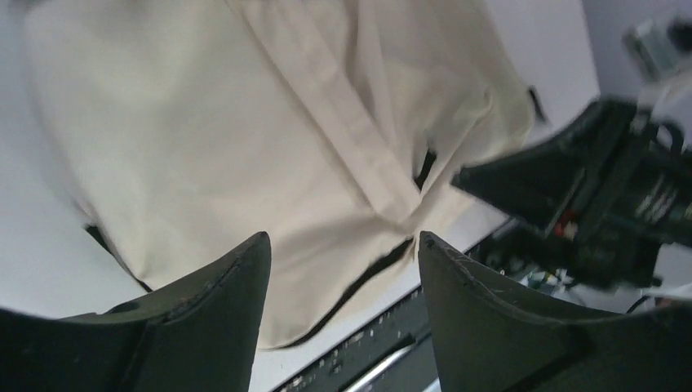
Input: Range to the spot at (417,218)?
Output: 32.9 centimeters
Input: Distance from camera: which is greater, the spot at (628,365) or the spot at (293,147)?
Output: the spot at (293,147)
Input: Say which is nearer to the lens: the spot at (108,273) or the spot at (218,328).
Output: the spot at (218,328)
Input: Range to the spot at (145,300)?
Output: 8.0 centimeters
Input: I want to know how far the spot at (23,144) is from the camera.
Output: 25.3 centimeters
